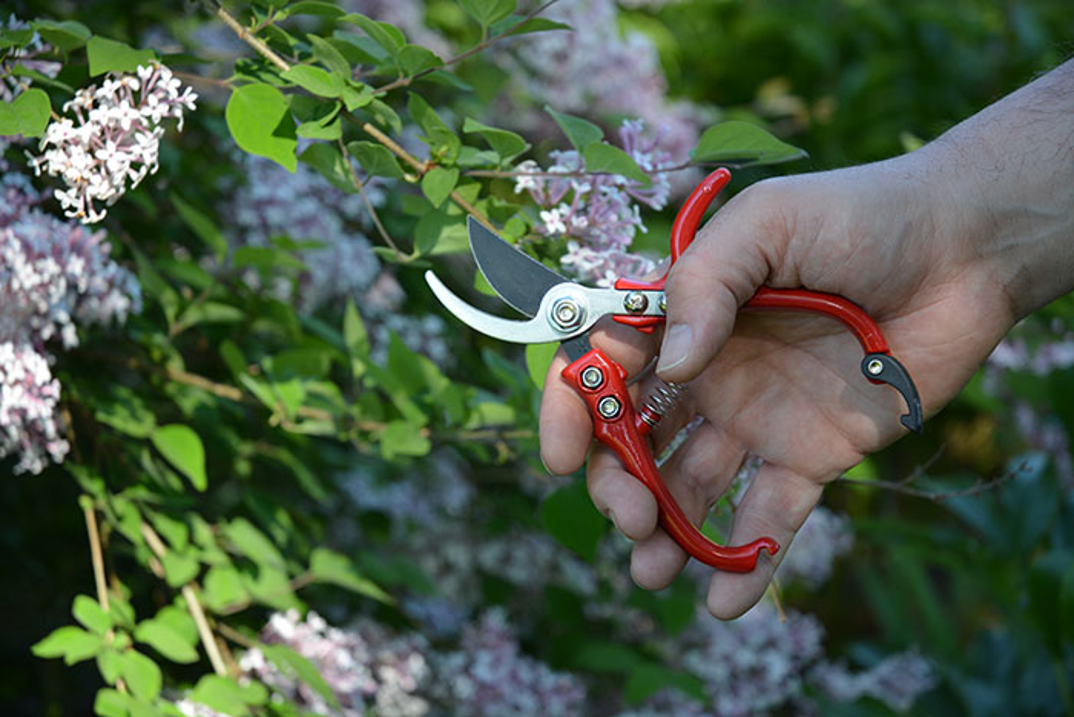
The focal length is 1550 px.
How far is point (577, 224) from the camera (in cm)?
59.6
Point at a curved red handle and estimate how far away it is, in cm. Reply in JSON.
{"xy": [763, 294], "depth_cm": 57.5}
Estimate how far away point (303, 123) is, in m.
0.58
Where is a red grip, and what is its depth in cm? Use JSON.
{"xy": [646, 464], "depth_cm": 56.7}
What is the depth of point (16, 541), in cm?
81.9
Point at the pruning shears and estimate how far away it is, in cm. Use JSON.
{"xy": [646, 312], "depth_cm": 56.9}
